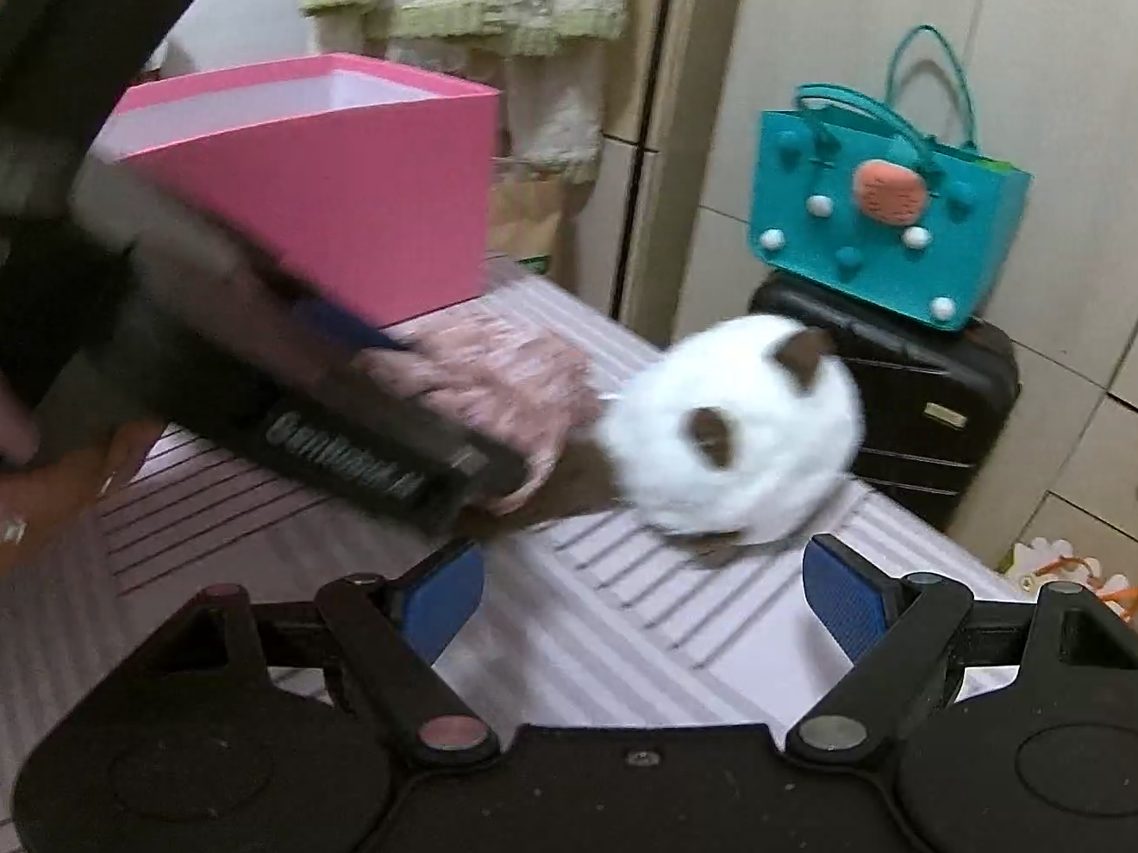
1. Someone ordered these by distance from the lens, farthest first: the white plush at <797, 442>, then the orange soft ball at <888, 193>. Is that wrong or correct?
Wrong.
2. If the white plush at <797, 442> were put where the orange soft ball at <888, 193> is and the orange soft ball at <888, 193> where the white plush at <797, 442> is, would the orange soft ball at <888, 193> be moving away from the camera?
No.
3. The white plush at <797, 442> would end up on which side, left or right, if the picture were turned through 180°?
Left.
